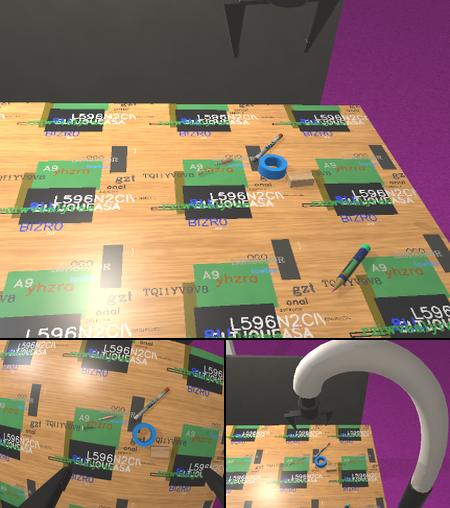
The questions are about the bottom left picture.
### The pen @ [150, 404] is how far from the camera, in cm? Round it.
Approx. 31 centimeters.

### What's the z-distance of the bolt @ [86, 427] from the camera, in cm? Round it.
Approx. 33 centimeters.

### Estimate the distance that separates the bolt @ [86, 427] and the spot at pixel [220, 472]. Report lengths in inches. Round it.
Approx. 14 inches.

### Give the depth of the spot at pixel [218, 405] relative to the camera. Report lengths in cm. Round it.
Approx. 31 centimeters.

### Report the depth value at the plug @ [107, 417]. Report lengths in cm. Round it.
Approx. 32 centimeters.

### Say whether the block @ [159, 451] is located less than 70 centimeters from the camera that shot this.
Yes.

